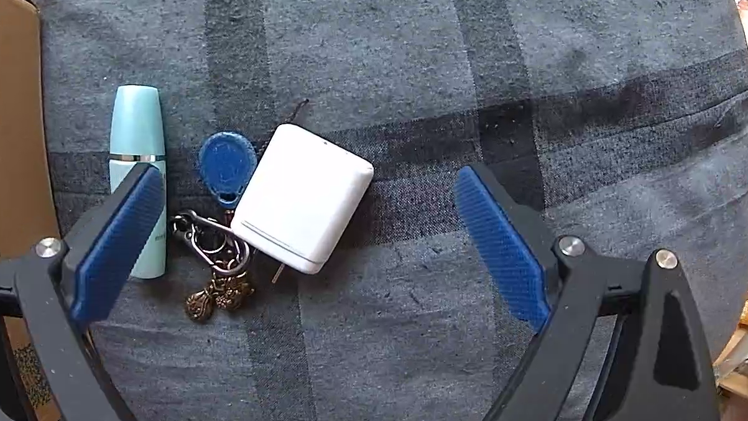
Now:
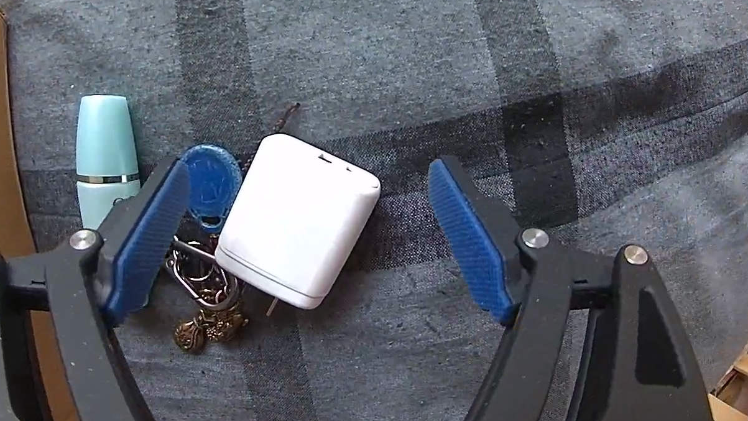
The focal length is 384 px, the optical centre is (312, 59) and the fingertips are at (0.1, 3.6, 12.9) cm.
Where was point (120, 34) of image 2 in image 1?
[153, 34]
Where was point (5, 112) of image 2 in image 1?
[37, 99]
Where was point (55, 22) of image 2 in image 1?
[91, 20]
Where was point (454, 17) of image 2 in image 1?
[440, 32]
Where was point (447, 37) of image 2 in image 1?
[434, 48]
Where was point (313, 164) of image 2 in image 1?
[318, 150]
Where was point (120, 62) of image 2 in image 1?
[152, 58]
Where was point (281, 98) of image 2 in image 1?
[293, 95]
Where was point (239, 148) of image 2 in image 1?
[255, 135]
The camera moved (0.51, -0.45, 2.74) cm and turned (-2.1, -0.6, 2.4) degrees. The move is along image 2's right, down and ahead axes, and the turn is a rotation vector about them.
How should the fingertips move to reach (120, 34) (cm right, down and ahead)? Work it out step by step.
Same point in image 1: (153, 34)
Lens distortion: too large to triangulate
Estimated depth ≈ 14.7 cm
Right of the camera ≈ -8.0 cm
Down from the camera ≈ -1.0 cm
Offset = (right, down, depth) − fingertips = (-8.0, -1.0, 14.7) − (0.1, 3.6, 12.9) = (-8.1, -4.6, 1.8) cm
Between the fingers? no
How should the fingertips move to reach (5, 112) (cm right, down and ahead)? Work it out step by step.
Same point in image 1: (37, 99)
Lens distortion: too large to triangulate
Estimated depth ≈ 14.0 cm
Right of the camera ≈ -14.8 cm
Down from the camera ≈ 2.6 cm
Offset = (right, down, depth) − fingertips = (-14.8, 2.6, 14.0) − (0.1, 3.6, 12.9) = (-14.9, -1.0, 1.1) cm
Between the fingers? no
